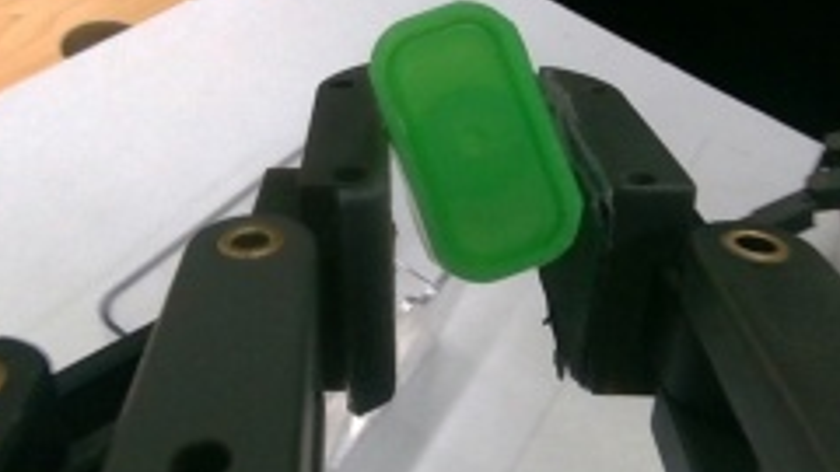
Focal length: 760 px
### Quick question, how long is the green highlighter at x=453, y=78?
about 3.2 cm

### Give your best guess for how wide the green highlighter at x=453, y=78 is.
about 1.8 cm

